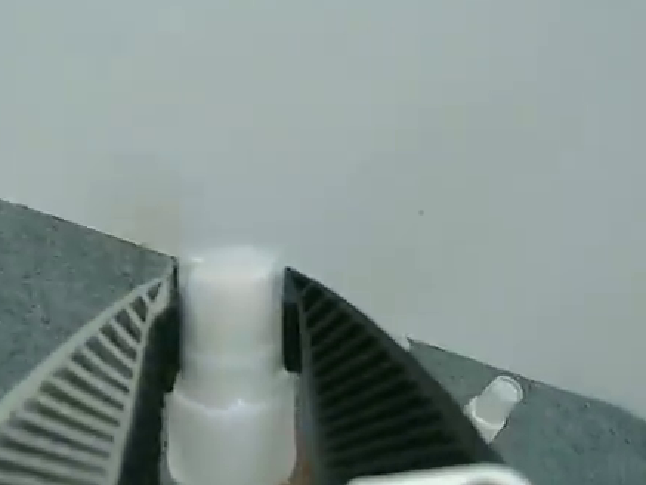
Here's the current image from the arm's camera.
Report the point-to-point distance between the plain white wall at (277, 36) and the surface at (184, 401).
42.3 centimetres
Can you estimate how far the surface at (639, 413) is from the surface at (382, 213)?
41.2 centimetres
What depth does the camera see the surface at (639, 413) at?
79.3 centimetres
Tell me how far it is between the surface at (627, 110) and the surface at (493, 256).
17.4 centimetres
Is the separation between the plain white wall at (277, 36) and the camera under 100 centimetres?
yes
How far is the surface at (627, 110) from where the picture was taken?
56.7 centimetres
